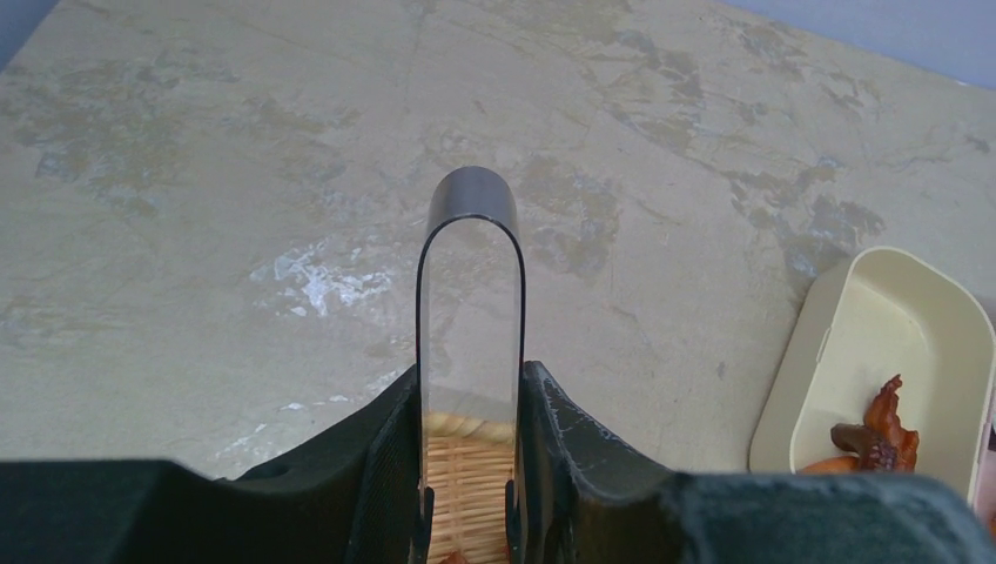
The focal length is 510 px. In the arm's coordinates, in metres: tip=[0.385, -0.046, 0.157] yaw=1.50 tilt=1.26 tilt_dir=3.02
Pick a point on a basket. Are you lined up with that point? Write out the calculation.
Basket: at (471, 443)
Where the gripper would land if lowered vertically: (448, 433)
Gap right in the picture ≈ 0.010 m
Gap up in the picture ≈ -0.008 m
Picture right, in the arm's axes = (cos(yaw), sin(yaw)) = (cos(1.50), sin(1.50)) = (0.071, 0.997)
Picture up, in the arm's axes = (-sin(yaw), cos(yaw)) = (-0.997, 0.071)
Move = gap right × picture right + gap up × picture up = 0.010 × (0.071, 0.997) + (-0.008) × (-0.997, 0.071) = (0.009, 0.009) m
Goal = tip + move = (0.385, -0.046) + (0.009, 0.009) = (0.394, -0.037) m
Distance to move = √(0.009² + 0.009²) = 0.013 m
Lined up (within 0.02 m)? 0.013 < 0.02, so yes
